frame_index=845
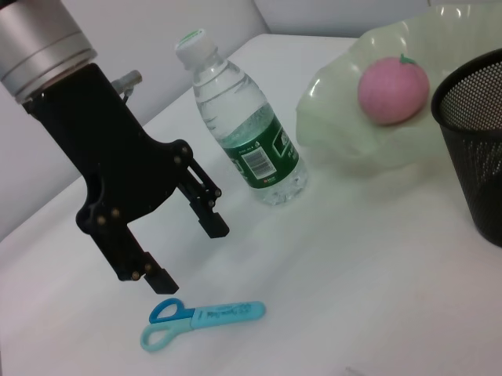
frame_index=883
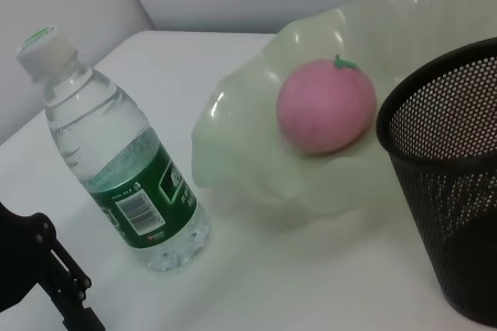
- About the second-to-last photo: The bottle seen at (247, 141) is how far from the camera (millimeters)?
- About 423 mm.
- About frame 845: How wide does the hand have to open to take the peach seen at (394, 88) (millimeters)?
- Close to 64 mm.
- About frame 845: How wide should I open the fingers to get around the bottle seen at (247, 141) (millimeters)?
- I'd say 59 mm.
